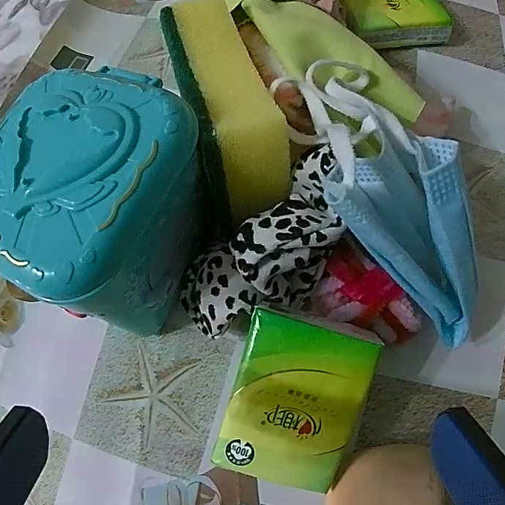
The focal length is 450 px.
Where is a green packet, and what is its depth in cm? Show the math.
Location: (303, 381)
Edges: (235, 381), (359, 418)
Span in pixels = √((359 - 235)² + (418 - 381)²) = 129 px
Real span ≈ 4.6 cm
Distance from the camera = focal length × real span / span in pixels = 450 × 4.6 / 129 = 16.0 cm
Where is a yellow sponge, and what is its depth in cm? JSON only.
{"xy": [209, 57], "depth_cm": 16.2}
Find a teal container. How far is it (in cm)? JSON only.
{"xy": [78, 199], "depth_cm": 12.7}
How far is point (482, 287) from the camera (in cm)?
18.7
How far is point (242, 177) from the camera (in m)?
0.154
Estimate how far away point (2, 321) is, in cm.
21.1
